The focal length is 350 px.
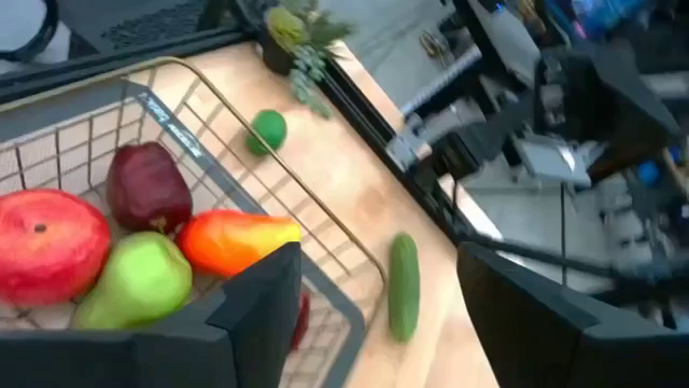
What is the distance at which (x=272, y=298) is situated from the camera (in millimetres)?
77

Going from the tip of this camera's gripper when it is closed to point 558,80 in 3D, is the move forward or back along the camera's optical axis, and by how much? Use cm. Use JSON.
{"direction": "forward", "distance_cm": 13.4}

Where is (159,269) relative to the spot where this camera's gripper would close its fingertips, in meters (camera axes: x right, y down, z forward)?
(-0.150, 0.035, 0.149)

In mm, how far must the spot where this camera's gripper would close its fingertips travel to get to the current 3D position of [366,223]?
430

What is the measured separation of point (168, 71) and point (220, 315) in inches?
17.81

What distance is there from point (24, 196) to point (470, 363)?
58.2 cm

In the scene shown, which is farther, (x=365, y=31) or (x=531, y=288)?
(x=365, y=31)

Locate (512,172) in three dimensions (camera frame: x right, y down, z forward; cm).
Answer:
(163.4, -24.0, 342.5)

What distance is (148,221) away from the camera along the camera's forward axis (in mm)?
292

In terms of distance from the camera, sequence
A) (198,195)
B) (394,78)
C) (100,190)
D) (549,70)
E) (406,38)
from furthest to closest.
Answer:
1. (406,38)
2. (394,78)
3. (198,195)
4. (100,190)
5. (549,70)

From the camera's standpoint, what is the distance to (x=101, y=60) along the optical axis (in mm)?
359

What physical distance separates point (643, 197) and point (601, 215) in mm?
541

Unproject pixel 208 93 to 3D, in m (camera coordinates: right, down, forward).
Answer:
(-0.182, -0.136, 0.454)

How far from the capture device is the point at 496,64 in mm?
1041

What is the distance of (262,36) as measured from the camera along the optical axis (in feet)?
1.694

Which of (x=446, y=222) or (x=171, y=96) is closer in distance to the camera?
(x=171, y=96)

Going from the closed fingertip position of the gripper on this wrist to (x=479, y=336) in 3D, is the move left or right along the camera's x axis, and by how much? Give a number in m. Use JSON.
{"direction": "right", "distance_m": 0.025}

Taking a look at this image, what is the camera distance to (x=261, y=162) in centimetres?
46.0

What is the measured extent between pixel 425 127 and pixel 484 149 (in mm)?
190

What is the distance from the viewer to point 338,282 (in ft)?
1.487

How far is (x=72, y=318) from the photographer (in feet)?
0.855

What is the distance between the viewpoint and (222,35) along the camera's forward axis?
0.497 meters

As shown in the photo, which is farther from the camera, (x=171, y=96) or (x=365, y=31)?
(x=365, y=31)

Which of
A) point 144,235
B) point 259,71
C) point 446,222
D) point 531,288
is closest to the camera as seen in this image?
point 531,288

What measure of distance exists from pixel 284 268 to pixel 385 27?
10.818 feet

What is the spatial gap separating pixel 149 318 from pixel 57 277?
0.064 meters

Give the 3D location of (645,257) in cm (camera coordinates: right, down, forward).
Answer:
(367.9, 73.6, 425.2)
